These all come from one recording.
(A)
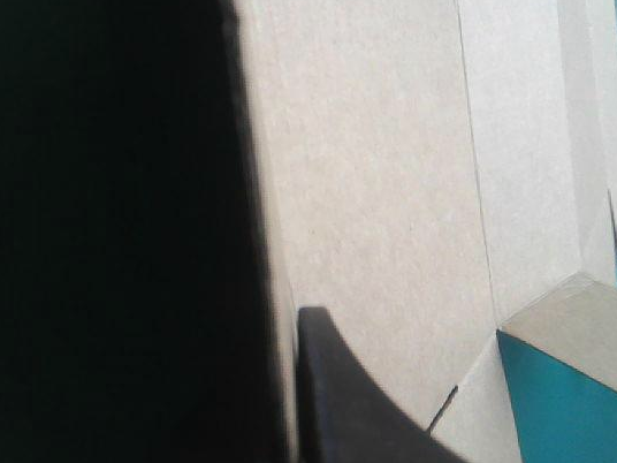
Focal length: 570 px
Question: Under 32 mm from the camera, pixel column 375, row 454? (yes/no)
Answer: No.

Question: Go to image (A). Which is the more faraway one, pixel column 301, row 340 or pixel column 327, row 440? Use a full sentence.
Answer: For pixel column 301, row 340 versus pixel column 327, row 440, the deeper object is pixel column 301, row 340.

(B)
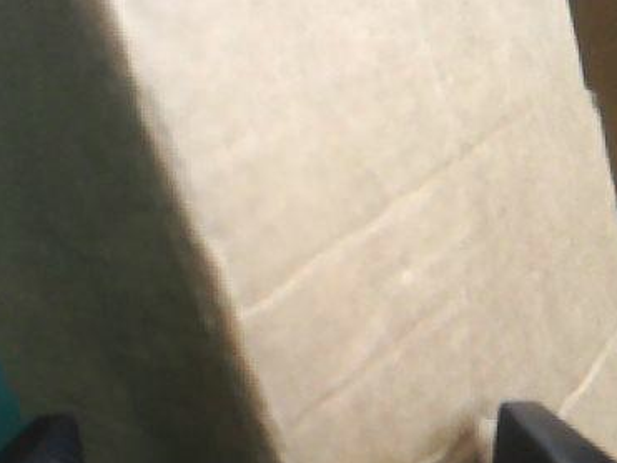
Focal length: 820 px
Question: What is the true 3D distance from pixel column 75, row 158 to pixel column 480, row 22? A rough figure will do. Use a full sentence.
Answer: distance from pixel column 75, row 158 to pixel column 480, row 22 is roughly 73 mm

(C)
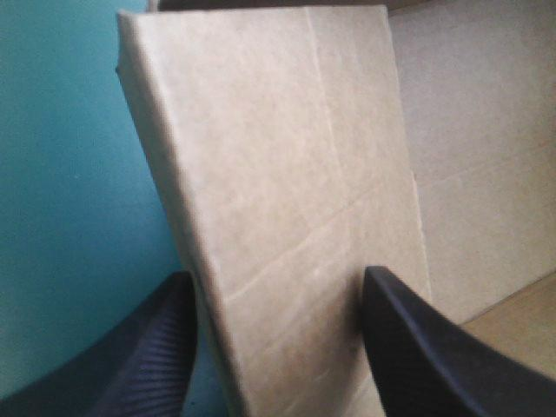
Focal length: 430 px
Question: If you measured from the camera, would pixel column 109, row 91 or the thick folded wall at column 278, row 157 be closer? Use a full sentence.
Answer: Of the two, pixel column 109, row 91 and the thick folded wall at column 278, row 157, the one nearest the camera is the thick folded wall at column 278, row 157.

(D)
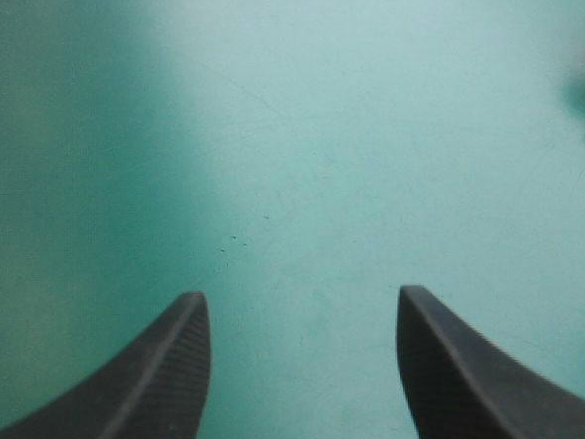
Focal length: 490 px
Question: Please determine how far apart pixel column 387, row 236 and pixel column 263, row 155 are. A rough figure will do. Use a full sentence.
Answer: distance from pixel column 387, row 236 to pixel column 263, row 155 is roughly 121 mm

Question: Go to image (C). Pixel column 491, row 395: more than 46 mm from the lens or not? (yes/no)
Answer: Yes.

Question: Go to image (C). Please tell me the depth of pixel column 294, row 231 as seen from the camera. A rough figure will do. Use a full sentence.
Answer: Pixel column 294, row 231 has a depth from the camera of 107 mm.

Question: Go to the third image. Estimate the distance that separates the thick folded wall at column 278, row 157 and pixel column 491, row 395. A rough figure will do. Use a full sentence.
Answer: The direct distance between the thick folded wall at column 278, row 157 and pixel column 491, row 395 works out to 63 mm.

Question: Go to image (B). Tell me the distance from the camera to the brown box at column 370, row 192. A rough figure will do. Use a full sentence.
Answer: The range from the camera to the brown box at column 370, row 192 is 111 mm.

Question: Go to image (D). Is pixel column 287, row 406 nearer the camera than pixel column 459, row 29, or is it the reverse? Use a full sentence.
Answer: Between pixel column 287, row 406 and pixel column 459, row 29, the lens is nearest to pixel column 287, row 406.

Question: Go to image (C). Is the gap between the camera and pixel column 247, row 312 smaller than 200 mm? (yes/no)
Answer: Yes.

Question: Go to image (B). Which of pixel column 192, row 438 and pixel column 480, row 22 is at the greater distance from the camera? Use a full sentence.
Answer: Of the two, pixel column 192, row 438 and pixel column 480, row 22, the farther is pixel column 480, row 22.

